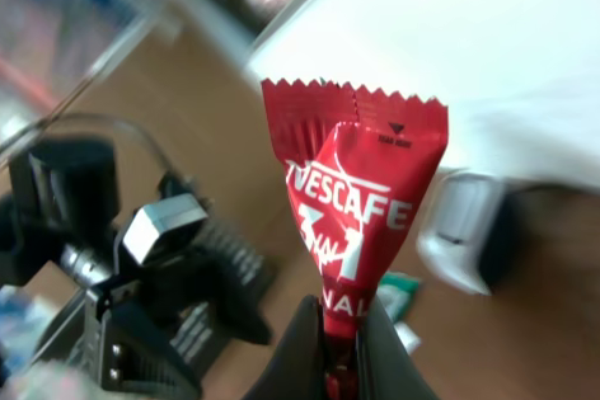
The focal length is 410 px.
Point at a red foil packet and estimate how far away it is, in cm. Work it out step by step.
Location: (357, 139)
Edge pixels: (354, 89), (354, 334)
Size in the image = 334 − 89 = 245 px
Actual size ≈ 4.8 cm
Distance = focal length × actual size / size in the image = 410 × 4.8 / 245 = 8.0 cm
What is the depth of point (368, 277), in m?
0.078
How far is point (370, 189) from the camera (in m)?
0.079
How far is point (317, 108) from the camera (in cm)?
8.6
